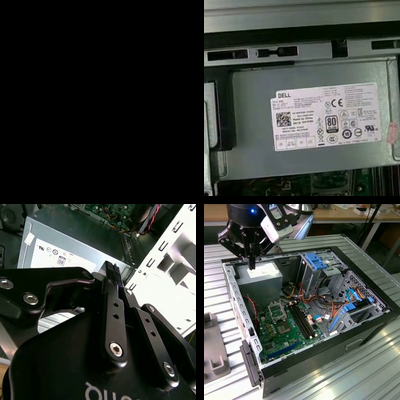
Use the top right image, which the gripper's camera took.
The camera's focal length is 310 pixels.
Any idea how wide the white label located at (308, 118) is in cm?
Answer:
4.2 centimetres
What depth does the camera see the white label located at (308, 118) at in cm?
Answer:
21.8 centimetres
